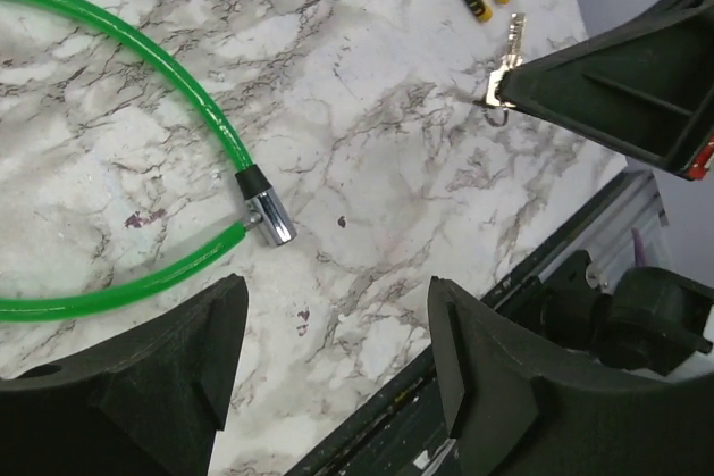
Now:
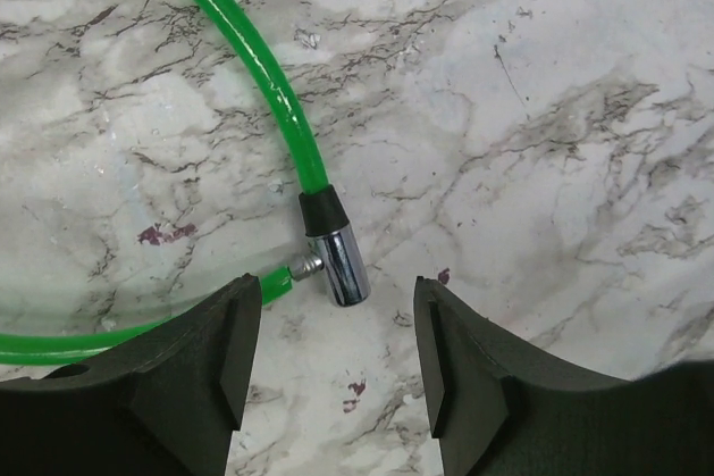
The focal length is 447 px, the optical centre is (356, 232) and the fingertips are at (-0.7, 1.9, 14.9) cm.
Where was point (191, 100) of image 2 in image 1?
[147, 123]
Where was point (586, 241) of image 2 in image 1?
[425, 185]
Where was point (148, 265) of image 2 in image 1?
[135, 243]
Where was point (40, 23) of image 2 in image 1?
[34, 82]
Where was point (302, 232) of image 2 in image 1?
[241, 200]
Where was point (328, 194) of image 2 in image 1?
[254, 169]
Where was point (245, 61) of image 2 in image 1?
[183, 91]
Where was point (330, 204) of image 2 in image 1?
[256, 175]
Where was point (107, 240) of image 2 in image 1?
[101, 229]
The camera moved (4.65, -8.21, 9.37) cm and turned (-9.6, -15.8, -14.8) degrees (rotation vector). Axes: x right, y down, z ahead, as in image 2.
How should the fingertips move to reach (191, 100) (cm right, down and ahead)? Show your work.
Match in image 1: (147, 123)
Lens distortion: small
With the camera's turn undone = (147, 123) rotated by (9.6, 15.8, 14.8) degrees = (317, 17)
Disparity in x = 317 - 191 = 126 px
Pixels from centre = 317 - 356 = -39 px
Depth = (focal length · move right - pixels from centre · move ahead) / disparity = (447 · 4.65 - (-39) · 9.37) / 126 = (2078.55 - (-365.43)) / 126 = 2443.98 / 126 = 19.4 cm
Right of the camera ≈ -7.3 cm
Down from the camera ≈ -5.8 cm
Offset = (right, down, depth) - fingertips = (-7.3, -5.8, 19.4) - (-0.7, 1.9, 14.9) = (-6.6, -7.7, 4.5) cm
Between the fingers? no
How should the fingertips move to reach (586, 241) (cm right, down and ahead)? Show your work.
Match in image 1: (425, 185)
Lens distortion: small
With the camera's turn undone = (425, 185) rotated by (9.6, 15.8, 14.8) degrees = (585, 139)
Disparity in y = 139 - 241 = -102 px
Pixels from centre = 139 - 232 = -93 px
Depth = (focal length · move down - pixels from centre · move ahead) / disparity = (447 · (-8.21) - (-93) · 9.37) / (-102) = (-3669.87 - (-871.41)) / (-102) = -2798.46 / (-102) = 27.4 cm
Right of the camera ≈ 14.2 cm
Down from the camera ≈ 0.5 cm
Offset = (right, down, depth) - fingertips = (14.2, 0.5, 27.4) - (-0.7, 1.9, 14.9) = (14.9, -1.4, 12.5) cm
Between the fingers? no
